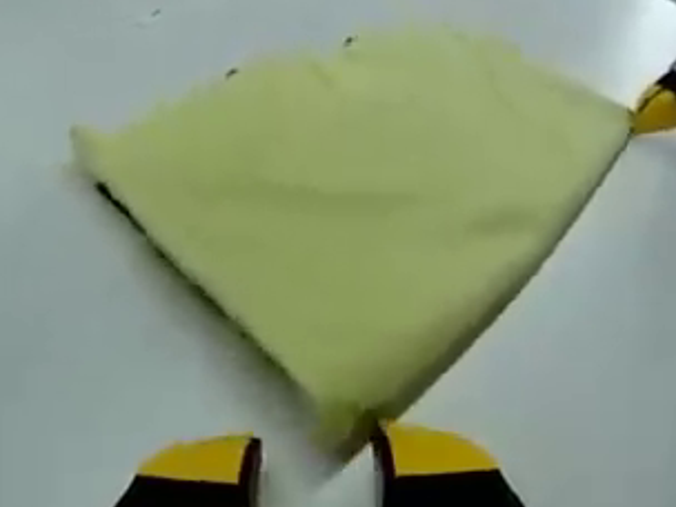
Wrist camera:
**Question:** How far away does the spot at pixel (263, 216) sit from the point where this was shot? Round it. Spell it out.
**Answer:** nineteen centimetres

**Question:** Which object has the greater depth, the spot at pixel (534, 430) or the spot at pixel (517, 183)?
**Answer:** the spot at pixel (517, 183)

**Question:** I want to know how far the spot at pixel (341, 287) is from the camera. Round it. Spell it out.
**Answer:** seventeen centimetres

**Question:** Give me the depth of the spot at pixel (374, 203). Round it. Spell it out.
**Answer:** twenty-one centimetres

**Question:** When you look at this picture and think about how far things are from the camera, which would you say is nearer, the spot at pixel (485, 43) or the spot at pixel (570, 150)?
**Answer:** the spot at pixel (570, 150)

